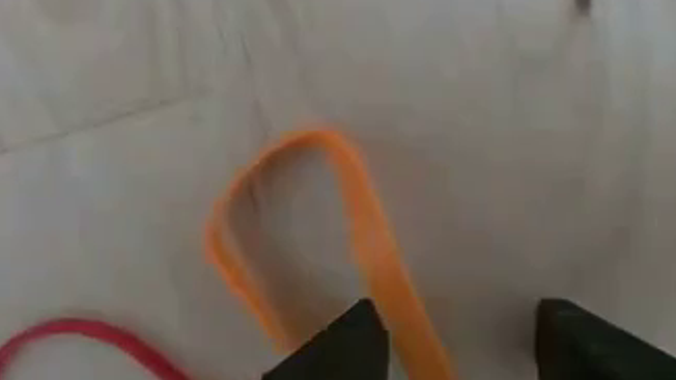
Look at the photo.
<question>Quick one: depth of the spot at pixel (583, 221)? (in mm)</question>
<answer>103 mm</answer>
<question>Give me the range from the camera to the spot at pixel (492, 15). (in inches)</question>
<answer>4.0 in</answer>
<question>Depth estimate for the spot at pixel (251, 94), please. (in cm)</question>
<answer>10.7 cm</answer>
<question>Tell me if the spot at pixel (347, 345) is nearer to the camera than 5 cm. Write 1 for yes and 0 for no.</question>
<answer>0</answer>
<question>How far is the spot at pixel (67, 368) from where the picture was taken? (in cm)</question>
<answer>11.8 cm</answer>
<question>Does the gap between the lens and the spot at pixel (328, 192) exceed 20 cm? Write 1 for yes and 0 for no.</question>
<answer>0</answer>
